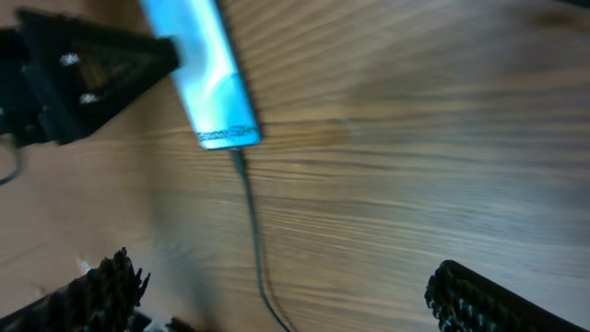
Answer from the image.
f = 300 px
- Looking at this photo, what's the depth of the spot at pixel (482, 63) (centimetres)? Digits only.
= 14.1
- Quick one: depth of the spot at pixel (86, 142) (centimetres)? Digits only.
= 44.8
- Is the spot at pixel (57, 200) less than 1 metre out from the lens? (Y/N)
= Y
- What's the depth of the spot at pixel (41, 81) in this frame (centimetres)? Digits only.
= 15.0
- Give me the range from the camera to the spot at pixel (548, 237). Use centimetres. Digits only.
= 15.6
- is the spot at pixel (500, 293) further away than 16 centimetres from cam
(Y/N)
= N
